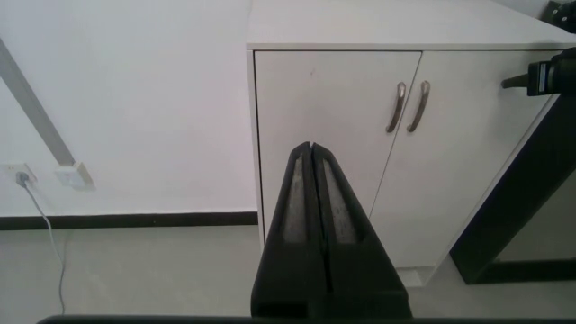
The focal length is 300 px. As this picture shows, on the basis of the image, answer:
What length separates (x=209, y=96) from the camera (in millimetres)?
681

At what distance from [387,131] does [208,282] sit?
674mm

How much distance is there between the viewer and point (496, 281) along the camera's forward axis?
87.4 centimetres

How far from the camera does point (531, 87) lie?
0.348 m

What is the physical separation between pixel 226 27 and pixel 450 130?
1.492 ft

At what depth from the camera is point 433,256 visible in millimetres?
735

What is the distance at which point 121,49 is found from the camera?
0.604m

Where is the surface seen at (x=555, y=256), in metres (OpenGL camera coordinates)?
(0.738, -0.248, -0.802)

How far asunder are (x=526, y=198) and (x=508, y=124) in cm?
27.1

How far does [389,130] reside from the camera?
45.1cm

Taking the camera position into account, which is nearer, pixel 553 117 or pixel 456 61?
pixel 456 61

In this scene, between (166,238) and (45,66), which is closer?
(45,66)

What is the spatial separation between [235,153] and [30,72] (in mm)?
471

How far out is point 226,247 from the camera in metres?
0.928

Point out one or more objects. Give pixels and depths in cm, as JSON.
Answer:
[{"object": "cabinet", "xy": [333, 135], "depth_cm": 45.8}]

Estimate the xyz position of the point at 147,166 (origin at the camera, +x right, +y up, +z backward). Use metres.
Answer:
(-0.383, -0.004, -0.810)

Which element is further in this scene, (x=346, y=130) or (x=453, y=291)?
(x=453, y=291)

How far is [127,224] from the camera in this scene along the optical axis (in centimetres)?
94.9
